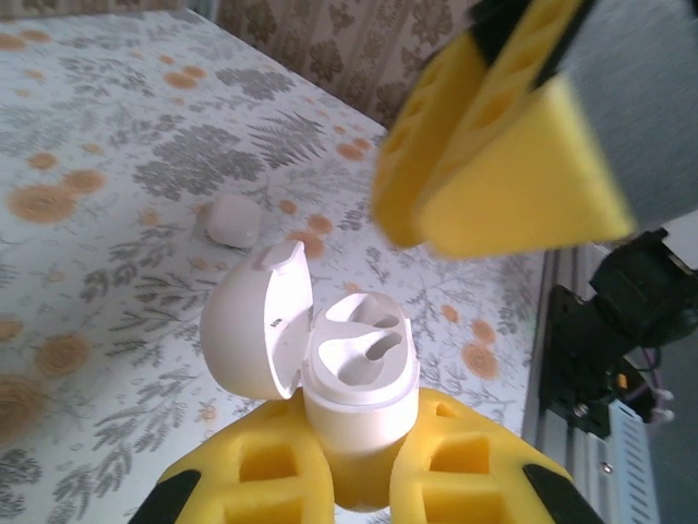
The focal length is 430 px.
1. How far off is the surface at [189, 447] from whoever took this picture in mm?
The depth is 256mm.
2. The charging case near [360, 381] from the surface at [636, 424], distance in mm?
roughly 477mm
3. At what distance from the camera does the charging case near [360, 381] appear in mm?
Close to 73mm.
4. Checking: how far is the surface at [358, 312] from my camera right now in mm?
The camera is 95mm from the surface at [358, 312].
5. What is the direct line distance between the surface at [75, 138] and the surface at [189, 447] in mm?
Estimated: 319mm.
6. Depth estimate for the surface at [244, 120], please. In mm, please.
The surface at [244, 120] sits about 540mm away.
